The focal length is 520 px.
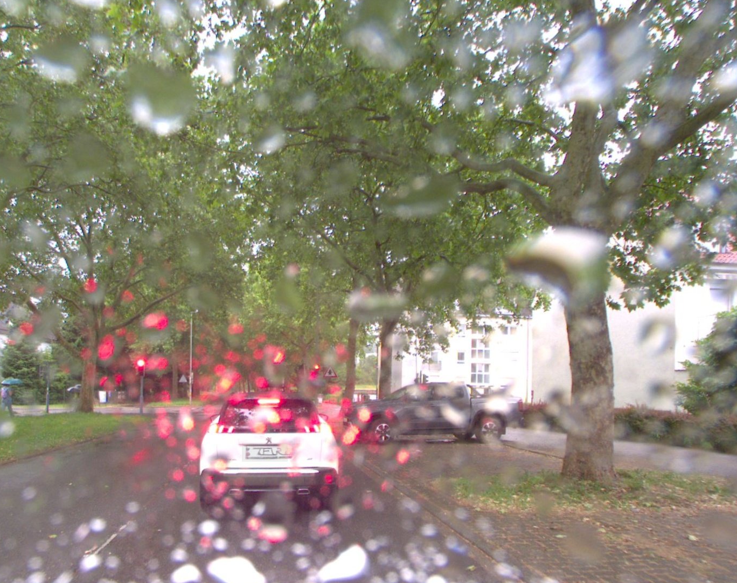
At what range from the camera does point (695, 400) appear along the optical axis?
19930 mm

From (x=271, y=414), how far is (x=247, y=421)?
0.30m

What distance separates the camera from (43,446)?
37.9 feet

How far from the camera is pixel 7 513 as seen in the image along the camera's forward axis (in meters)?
5.30

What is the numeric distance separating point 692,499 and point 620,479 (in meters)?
0.82

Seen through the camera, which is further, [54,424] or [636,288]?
[54,424]

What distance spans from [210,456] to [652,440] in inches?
579

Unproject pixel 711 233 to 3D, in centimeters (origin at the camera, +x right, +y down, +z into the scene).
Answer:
(636, -93, 1184)

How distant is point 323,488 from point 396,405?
9.50m

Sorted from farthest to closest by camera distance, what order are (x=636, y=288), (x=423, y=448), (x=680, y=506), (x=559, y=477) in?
(x=423, y=448) > (x=636, y=288) > (x=559, y=477) > (x=680, y=506)

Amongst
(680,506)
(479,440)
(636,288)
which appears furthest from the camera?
(479,440)

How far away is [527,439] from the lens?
16257mm

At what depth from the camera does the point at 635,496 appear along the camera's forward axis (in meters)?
7.27

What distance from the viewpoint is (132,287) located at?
3404 centimetres

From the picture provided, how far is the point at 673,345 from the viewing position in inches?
982

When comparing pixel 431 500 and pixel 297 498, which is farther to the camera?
pixel 431 500

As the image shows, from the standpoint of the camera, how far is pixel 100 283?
29.7 m

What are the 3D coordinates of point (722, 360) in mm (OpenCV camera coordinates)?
(9814, 2119, 16970)

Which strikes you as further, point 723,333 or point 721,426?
point 723,333

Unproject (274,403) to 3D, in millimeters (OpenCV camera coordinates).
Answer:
(-1151, 1302, 6059)

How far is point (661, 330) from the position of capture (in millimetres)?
25606

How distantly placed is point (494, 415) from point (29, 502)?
13203 mm

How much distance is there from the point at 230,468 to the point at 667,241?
37.5 ft
